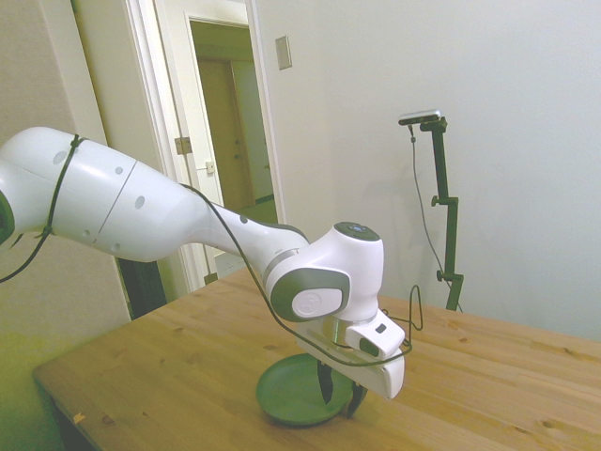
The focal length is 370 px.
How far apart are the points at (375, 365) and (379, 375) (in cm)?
1.6
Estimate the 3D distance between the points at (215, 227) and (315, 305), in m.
0.180
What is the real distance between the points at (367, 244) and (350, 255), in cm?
2.7
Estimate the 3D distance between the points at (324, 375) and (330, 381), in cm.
1.8
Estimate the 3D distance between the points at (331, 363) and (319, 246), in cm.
23.0
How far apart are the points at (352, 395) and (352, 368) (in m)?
0.060
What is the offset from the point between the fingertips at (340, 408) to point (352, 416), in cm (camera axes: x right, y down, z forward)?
1.7, -0.1, -3.2
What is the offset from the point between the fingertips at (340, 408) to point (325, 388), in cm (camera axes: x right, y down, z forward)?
-2.7, -3.7, -0.4
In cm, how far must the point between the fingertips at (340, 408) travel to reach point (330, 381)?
5.4
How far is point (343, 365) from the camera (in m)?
0.599
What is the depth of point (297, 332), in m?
0.653
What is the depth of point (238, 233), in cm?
55.3
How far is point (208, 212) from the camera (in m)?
0.506
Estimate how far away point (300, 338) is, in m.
0.651
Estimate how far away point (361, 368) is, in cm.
57.5
